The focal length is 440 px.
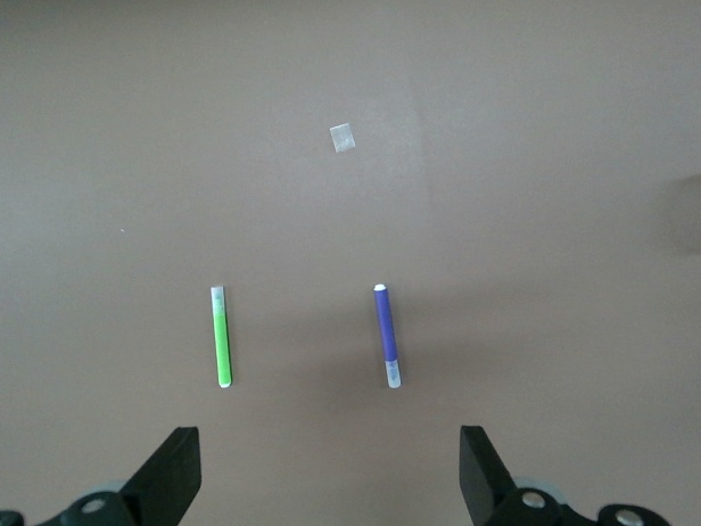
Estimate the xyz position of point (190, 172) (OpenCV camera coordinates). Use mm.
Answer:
(-197, -111, 546)

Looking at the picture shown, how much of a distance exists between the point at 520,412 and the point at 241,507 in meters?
0.399

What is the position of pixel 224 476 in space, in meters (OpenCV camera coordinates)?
(-0.172, 0.292, 0.599)

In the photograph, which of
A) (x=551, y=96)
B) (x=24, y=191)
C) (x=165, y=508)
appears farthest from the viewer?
(x=24, y=191)

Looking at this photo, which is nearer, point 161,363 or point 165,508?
point 165,508

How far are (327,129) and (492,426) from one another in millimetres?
425

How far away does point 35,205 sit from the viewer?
1.868 ft

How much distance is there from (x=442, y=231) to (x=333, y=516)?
16.21 inches

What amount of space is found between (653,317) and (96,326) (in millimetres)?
711

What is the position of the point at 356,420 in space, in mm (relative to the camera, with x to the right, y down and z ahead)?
(8, 206, 574)

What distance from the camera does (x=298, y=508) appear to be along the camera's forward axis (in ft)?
1.960

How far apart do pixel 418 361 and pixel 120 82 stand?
502mm

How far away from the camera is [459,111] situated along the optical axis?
51.1 cm

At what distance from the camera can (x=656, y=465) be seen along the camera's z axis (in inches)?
21.54

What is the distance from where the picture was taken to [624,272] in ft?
1.715

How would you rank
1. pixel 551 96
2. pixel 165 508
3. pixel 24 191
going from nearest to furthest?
pixel 165 508
pixel 551 96
pixel 24 191

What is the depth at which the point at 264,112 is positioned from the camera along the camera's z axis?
52.9 centimetres

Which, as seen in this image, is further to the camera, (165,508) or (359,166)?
(359,166)

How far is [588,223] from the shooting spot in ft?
1.700

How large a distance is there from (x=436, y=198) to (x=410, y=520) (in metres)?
0.431

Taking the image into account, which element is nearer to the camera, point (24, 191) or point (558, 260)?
point (558, 260)

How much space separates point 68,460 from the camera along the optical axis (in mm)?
616

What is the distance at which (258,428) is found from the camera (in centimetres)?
58.6
